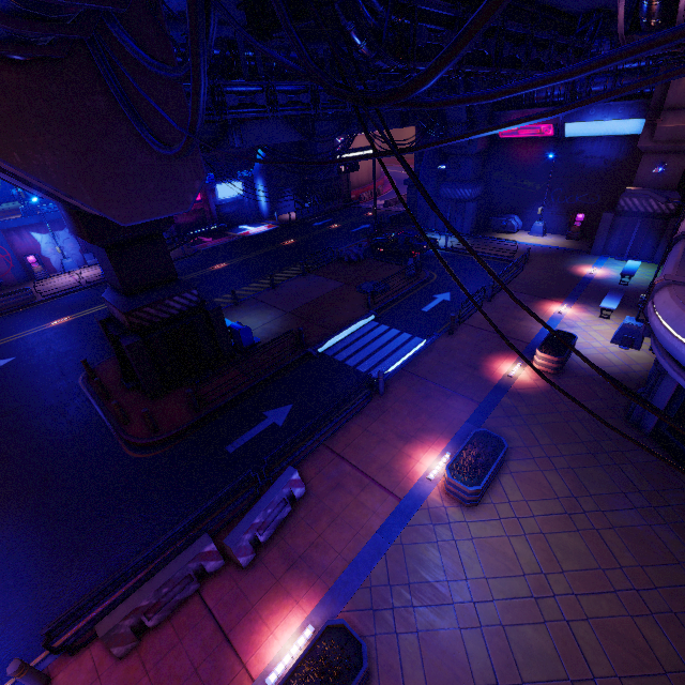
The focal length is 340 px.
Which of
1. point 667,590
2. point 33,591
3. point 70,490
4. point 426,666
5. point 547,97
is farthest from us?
point 547,97

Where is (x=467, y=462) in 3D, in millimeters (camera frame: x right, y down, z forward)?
(3450, 3332, 9477)

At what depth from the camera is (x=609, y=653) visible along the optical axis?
6645mm

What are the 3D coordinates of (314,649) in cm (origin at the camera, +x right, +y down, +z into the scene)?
(-54, 581, 649)

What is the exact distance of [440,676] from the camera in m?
6.55

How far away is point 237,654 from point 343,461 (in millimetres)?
5134

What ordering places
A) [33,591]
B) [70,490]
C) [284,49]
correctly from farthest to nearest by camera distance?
[284,49] > [70,490] > [33,591]

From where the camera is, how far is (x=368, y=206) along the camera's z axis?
143 feet

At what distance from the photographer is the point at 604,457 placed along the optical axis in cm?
1028

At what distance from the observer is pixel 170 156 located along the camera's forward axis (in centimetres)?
576

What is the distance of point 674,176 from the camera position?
20.1m

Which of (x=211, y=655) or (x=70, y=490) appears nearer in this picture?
(x=211, y=655)

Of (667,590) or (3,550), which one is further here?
(3,550)

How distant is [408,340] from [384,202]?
3041 cm

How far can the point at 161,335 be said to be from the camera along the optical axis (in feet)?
45.1

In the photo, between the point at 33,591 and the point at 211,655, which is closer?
the point at 211,655

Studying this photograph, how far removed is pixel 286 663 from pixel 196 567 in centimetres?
284

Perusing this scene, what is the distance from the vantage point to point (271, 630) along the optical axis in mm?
7359

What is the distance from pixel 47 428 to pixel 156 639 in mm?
10239

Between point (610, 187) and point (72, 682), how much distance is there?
35.2m

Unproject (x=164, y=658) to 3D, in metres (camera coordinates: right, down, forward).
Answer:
(-3.70, 6.56, 7.11)

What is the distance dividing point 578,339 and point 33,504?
21446 mm

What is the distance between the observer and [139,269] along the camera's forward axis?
1329 centimetres
